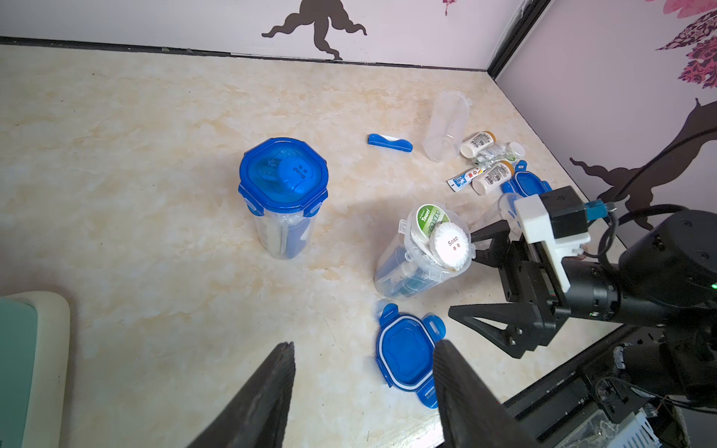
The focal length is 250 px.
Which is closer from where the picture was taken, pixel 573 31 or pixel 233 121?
pixel 233 121

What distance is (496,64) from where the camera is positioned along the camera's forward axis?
85.1cm

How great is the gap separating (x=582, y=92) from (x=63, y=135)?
1081 millimetres

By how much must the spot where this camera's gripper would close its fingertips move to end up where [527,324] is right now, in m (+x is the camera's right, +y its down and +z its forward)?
(0.151, 0.044, 0.134)

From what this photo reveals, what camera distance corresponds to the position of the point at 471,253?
0.897 ft

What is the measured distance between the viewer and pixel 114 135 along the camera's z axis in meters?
0.376

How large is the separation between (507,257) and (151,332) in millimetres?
432

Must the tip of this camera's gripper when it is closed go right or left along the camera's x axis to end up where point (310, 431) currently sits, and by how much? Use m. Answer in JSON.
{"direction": "left", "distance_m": 0.056}

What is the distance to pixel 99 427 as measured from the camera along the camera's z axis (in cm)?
23.6

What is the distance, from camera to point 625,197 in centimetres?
63.1

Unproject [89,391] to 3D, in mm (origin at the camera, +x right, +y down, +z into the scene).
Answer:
(-266, 162, 246)

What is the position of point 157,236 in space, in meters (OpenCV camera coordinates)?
(-0.266, 0.027, 0.326)

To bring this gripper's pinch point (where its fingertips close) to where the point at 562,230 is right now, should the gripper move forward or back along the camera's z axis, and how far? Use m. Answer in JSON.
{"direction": "forward", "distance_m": 0.119}

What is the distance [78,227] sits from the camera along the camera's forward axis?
1.010ft

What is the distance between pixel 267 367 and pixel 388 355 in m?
0.292

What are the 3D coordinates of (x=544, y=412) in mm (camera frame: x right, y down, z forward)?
(252, 256, 345)

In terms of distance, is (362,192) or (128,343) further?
(362,192)

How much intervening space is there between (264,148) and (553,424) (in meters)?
0.497

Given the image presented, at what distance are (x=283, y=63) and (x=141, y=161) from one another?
34.6 centimetres

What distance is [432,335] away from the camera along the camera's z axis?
357 millimetres

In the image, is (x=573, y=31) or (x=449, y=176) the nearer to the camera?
(x=449, y=176)

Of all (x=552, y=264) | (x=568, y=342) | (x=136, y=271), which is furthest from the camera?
(x=568, y=342)

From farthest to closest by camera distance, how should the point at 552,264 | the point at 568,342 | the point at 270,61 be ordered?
the point at 270,61 → the point at 568,342 → the point at 552,264

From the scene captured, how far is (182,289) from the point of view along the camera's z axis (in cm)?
30.6

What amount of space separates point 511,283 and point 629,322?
10.7cm

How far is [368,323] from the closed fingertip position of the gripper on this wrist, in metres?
0.266

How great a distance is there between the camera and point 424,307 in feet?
1.240
